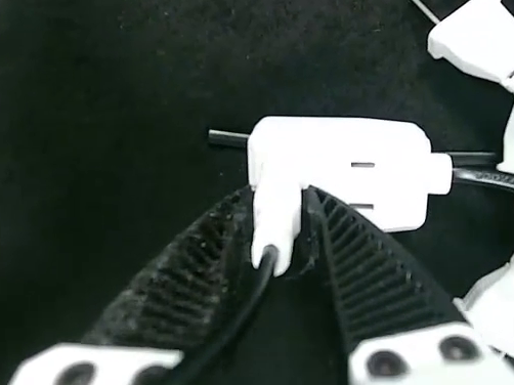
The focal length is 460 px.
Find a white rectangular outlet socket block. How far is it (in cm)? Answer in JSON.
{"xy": [344, 176], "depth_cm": 12.5}
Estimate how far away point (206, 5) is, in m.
0.136
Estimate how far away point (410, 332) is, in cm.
8.1
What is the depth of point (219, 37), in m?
0.137
